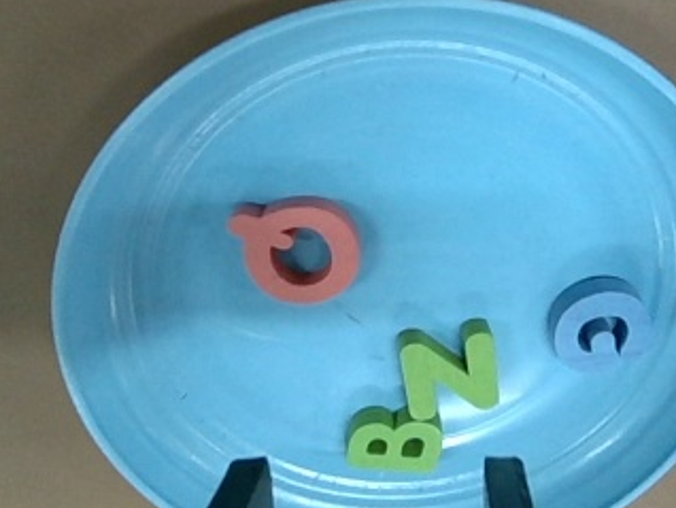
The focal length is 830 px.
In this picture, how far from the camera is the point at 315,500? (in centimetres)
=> Somewhere near 28.7 cm.
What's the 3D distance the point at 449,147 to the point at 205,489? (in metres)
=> Straight line: 0.136 m.
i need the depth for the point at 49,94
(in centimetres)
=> It's roughly 22.6 cm from the lens.
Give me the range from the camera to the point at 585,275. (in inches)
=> The depth is 9.8 in.
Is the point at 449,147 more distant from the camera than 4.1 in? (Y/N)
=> Y
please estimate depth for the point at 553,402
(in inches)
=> That's 10.6 in.
